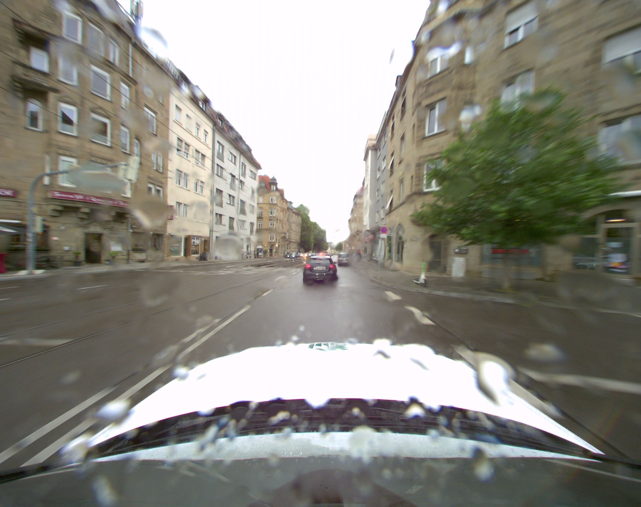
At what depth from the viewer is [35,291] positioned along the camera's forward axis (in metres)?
8.66

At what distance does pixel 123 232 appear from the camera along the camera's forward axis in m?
20.3

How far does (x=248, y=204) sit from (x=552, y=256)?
44905 mm

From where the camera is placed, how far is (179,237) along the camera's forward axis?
90.4 ft

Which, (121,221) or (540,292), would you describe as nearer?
(540,292)

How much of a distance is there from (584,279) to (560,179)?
6721 mm

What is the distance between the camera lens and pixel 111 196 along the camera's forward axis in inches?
720

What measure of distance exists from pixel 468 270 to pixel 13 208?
93.5 ft

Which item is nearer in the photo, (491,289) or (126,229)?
(491,289)

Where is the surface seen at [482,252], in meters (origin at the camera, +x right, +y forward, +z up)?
(8.87, 13.48, -0.01)

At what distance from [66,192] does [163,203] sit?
28.3 ft

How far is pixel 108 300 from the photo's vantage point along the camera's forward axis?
7.22 metres

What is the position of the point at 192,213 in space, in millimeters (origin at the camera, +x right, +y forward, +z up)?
(-16344, 29562, 4717)

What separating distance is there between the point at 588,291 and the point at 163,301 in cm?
1458

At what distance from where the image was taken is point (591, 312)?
6.05 meters

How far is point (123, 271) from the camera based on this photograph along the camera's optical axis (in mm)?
17115

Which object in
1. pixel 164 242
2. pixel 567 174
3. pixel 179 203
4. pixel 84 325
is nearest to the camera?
pixel 84 325

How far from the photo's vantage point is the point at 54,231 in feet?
54.1

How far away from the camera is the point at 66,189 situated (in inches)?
640

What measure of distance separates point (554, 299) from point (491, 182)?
4095 millimetres

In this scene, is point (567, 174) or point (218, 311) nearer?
point (218, 311)

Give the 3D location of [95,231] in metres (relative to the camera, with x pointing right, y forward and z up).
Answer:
(-17.39, 18.17, 1.56)

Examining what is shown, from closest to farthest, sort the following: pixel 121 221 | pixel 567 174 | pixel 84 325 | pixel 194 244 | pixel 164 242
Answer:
pixel 84 325, pixel 567 174, pixel 121 221, pixel 164 242, pixel 194 244
